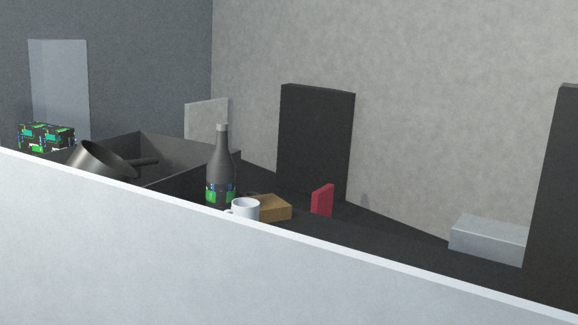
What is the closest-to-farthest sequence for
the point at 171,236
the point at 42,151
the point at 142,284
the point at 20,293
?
the point at 171,236, the point at 142,284, the point at 20,293, the point at 42,151

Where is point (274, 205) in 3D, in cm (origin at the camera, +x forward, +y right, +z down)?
(149.9, -4.3, 12.3)

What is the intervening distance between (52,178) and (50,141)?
2.353 ft

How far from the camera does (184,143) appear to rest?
1.659m

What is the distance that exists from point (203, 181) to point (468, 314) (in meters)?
0.989

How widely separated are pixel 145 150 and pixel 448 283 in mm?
1374

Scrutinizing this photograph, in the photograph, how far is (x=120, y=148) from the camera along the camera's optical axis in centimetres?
166.5

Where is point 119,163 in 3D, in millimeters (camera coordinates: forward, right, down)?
(1438, -473, 4)

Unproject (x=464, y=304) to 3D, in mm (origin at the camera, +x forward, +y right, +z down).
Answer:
(531, 180, 145)

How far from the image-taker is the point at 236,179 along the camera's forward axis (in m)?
1.578

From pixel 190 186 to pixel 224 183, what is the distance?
4.33 inches

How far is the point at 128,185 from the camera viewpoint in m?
0.765

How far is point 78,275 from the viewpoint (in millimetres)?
851

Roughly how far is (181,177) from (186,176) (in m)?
0.020

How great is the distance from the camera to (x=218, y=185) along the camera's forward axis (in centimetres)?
131.6

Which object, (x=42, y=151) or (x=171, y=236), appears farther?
(x=42, y=151)

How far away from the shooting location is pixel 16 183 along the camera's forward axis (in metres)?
0.884

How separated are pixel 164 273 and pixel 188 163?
0.948 m

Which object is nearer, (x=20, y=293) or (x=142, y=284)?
(x=142, y=284)

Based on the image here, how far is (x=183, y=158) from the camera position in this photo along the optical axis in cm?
167.4

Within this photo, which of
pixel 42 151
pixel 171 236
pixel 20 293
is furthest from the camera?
pixel 42 151

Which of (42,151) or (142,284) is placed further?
(42,151)

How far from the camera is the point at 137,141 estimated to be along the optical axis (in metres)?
1.729
